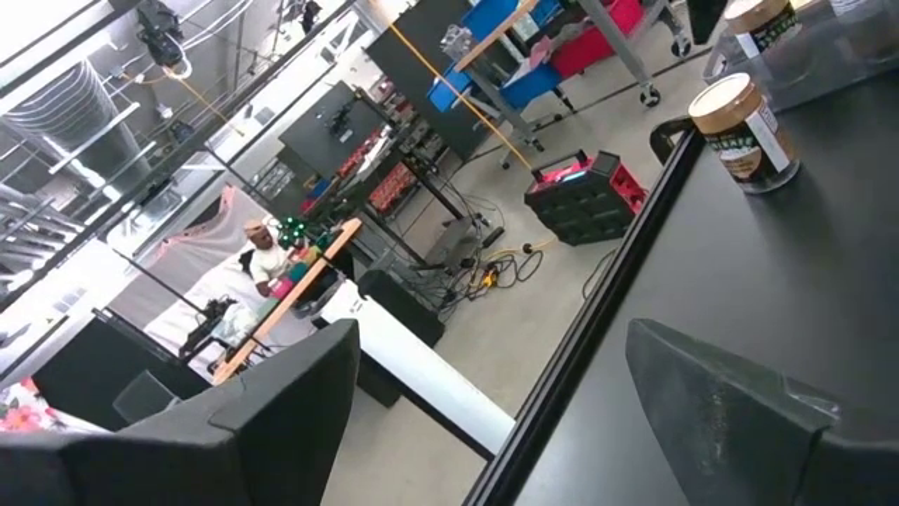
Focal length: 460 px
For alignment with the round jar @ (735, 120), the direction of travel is right.
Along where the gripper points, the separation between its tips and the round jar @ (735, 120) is 13.6 in.
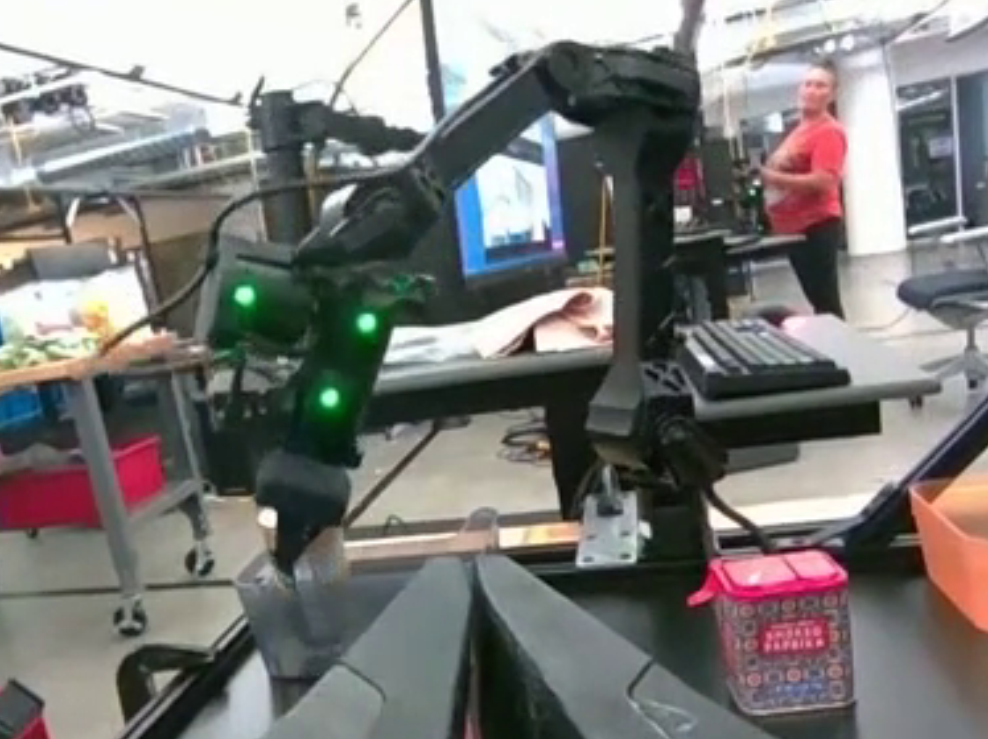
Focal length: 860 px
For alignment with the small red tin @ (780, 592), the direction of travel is right.
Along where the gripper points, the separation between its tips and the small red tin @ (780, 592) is 12.8 in.
